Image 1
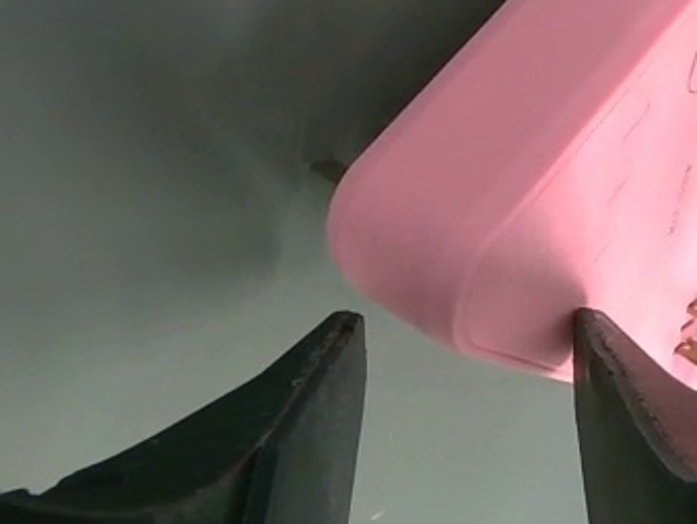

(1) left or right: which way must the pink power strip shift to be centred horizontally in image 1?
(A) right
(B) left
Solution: (B) left
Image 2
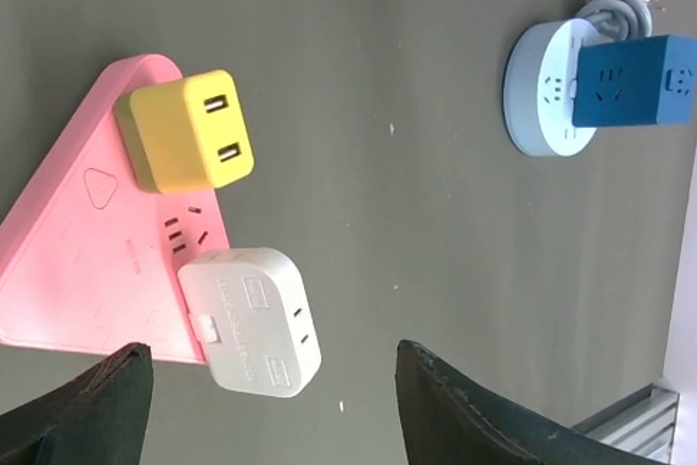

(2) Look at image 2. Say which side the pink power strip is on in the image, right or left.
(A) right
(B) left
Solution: (B) left
